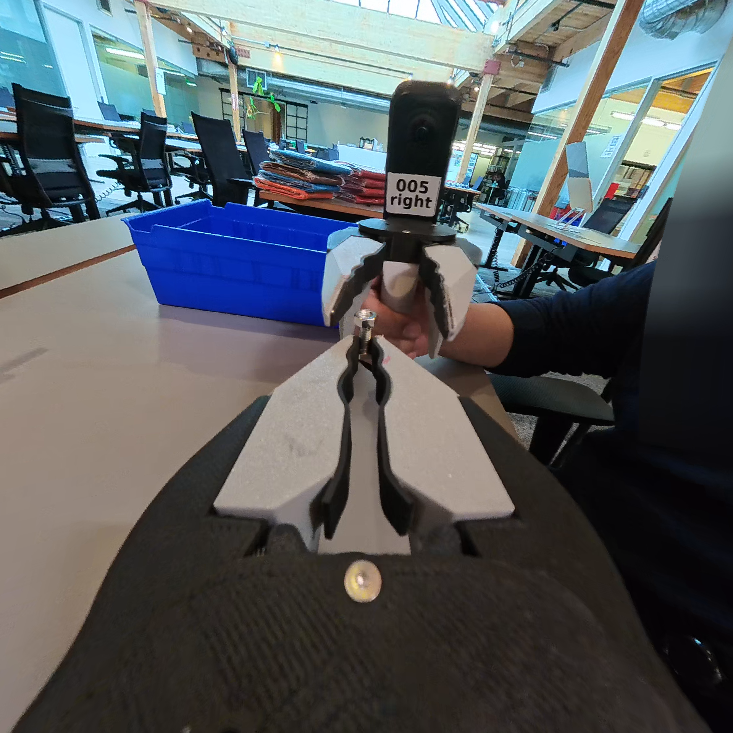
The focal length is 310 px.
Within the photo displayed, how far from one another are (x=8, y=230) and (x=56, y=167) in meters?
0.621

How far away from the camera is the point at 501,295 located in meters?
3.140

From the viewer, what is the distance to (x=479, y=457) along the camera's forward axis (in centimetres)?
7.6

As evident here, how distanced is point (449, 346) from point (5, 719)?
0.370 m

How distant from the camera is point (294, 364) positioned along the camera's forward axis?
0.337m

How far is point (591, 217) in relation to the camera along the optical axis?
10.781ft

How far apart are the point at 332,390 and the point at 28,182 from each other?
320.1 cm

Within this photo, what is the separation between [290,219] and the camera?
1.705ft

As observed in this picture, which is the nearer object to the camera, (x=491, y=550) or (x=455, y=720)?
(x=455, y=720)

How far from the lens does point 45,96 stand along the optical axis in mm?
1960

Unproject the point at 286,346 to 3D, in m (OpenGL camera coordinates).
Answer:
(-0.095, 0.024, -0.365)

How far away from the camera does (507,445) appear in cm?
7.9

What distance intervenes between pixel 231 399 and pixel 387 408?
0.750 feet

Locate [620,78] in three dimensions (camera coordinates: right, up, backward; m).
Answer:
(3.375, 3.831, -4.085)

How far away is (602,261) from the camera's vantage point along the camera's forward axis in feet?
9.143

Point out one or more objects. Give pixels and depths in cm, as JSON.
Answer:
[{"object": "grey table", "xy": [119, 376], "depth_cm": 28.0}, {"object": "small silver steel bolt", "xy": [364, 331], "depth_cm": 13.5}]

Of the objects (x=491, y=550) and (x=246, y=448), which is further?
(x=246, y=448)
